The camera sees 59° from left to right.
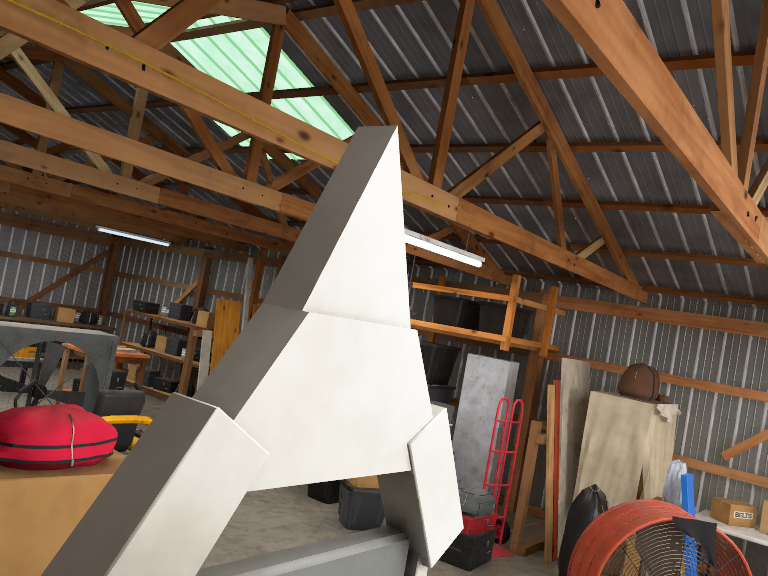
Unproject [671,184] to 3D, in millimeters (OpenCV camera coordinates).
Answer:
(2409, -867, 5715)

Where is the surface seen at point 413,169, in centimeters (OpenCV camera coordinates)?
(17.4, -69.7, 401.3)

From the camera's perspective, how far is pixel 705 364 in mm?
7384

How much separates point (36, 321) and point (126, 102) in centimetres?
596.8

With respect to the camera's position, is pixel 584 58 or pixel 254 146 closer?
pixel 584 58

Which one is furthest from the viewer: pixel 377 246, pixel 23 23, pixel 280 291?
pixel 23 23

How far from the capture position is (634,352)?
7843mm

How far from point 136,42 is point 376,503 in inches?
200.13

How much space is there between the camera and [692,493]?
5.885 metres

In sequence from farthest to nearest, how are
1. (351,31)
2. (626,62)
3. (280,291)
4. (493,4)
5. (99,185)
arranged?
(99,185)
(493,4)
(351,31)
(626,62)
(280,291)

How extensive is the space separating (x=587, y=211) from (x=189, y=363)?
5.961m

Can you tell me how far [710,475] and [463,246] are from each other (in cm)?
373.9

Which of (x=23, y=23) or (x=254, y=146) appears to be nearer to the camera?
(x=23, y=23)

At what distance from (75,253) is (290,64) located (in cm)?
939.4

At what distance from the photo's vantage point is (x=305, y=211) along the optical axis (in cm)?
571.6

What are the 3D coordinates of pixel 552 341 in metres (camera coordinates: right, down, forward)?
(2.086, 0.662, 8.443)

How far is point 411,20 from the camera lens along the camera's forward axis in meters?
5.033

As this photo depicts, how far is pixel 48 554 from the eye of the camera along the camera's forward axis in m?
1.822

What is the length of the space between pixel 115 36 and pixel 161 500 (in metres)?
2.279

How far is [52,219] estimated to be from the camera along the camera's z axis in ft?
43.670

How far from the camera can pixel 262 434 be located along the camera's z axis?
0.664 m

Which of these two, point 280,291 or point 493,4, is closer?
point 280,291

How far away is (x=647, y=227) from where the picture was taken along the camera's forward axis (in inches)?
255.36
